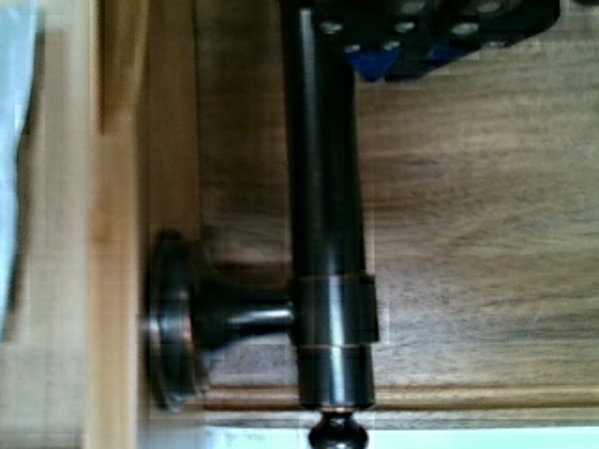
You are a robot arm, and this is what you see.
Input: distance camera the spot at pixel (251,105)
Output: 23.8 centimeters
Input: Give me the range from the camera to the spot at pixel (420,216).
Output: 23.2 centimeters
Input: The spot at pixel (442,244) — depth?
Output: 23.0 centimeters
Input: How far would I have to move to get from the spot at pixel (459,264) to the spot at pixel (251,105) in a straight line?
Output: 10.5 centimeters
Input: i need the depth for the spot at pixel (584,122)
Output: 23.4 centimeters
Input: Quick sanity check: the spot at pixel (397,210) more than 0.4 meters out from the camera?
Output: no
